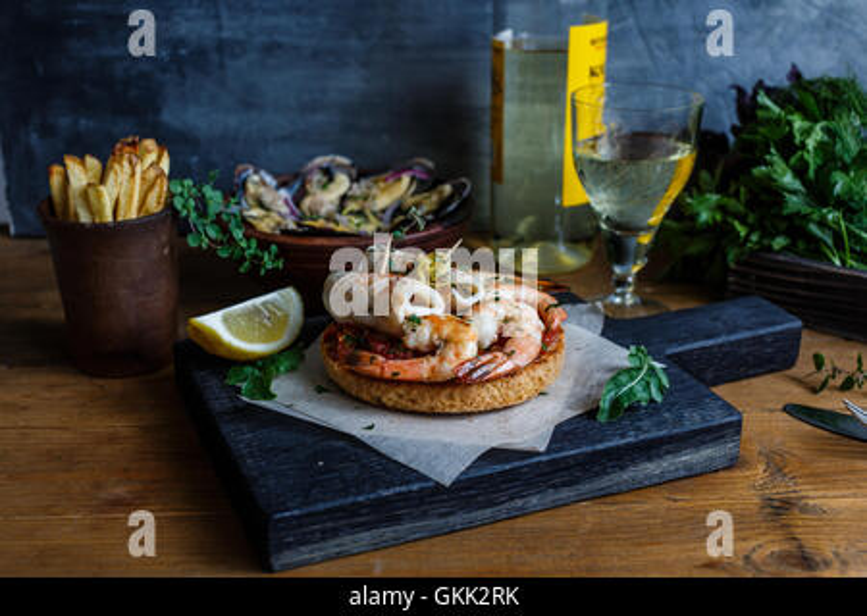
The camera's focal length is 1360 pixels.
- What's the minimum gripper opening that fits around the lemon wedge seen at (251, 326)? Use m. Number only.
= 0.033
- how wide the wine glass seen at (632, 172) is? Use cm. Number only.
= 7.2
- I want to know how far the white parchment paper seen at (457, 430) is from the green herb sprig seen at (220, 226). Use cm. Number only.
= 24.9
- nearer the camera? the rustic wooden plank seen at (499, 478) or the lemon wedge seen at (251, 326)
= rustic wooden plank
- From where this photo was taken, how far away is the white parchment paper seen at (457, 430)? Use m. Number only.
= 0.716
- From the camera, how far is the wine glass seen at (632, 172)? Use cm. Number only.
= 85.6
